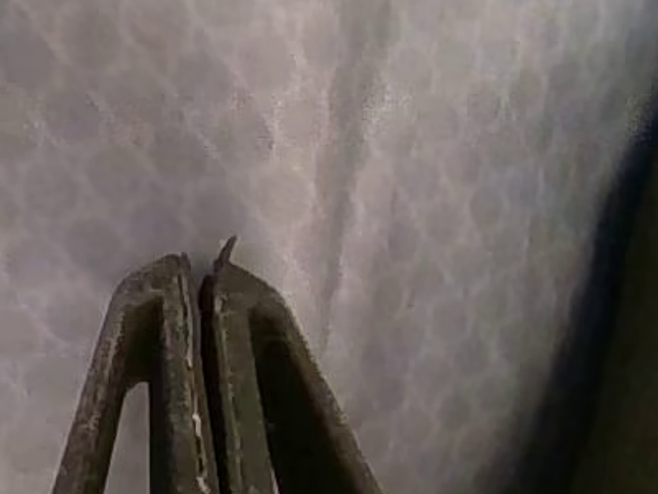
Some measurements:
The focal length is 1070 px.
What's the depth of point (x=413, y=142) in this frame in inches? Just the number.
6.3

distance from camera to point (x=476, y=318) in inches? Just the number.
6.8

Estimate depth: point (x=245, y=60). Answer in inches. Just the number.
5.2

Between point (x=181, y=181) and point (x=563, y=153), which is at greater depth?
point (x=563, y=153)

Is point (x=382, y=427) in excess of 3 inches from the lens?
Yes.

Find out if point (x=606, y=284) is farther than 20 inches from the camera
No.

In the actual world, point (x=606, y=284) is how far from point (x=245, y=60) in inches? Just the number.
3.3

